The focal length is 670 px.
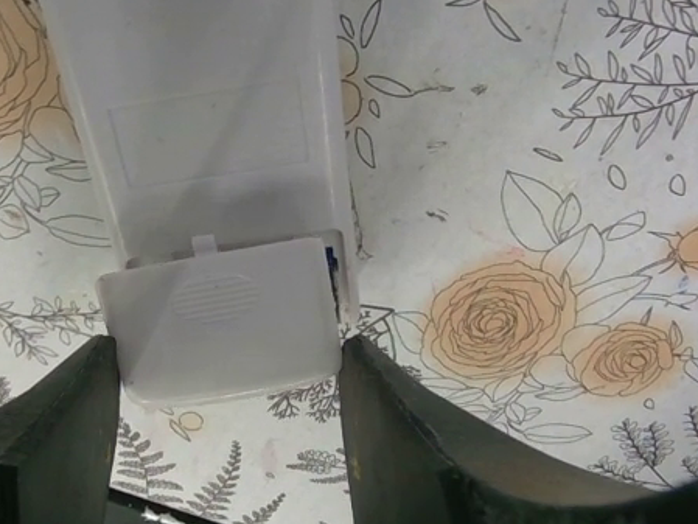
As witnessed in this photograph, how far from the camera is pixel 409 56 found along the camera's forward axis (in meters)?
0.15

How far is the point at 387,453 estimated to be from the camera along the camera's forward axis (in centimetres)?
10.1

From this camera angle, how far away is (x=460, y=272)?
18.0 centimetres

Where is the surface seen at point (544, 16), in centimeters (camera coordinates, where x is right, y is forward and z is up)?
(4.0, 14.9, 5.1)

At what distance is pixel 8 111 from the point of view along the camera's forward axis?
14.0 centimetres

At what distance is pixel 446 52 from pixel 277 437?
0.12 m

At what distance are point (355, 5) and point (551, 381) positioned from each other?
0.398 feet

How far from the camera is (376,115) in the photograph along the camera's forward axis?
15.5 centimetres

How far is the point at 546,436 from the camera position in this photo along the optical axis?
0.710 feet

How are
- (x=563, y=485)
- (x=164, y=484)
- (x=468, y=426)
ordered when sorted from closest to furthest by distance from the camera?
(x=563, y=485) → (x=468, y=426) → (x=164, y=484)

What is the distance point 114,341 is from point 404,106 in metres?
0.08

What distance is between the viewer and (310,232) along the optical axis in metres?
0.14

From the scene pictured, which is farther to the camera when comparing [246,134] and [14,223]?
[14,223]

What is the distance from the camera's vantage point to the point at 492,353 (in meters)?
0.20

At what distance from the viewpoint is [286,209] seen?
0.14 m

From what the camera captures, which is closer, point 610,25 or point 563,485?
point 563,485

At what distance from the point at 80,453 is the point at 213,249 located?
52 millimetres

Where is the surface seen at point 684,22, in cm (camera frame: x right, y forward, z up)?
(6.9, 15.5, 5.0)

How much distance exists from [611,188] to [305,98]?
8.3 cm

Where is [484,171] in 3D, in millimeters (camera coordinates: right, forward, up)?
(31, 166, 21)

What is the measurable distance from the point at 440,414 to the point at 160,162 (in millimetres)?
73

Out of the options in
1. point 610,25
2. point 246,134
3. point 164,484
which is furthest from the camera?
point 164,484

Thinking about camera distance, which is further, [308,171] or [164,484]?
[164,484]
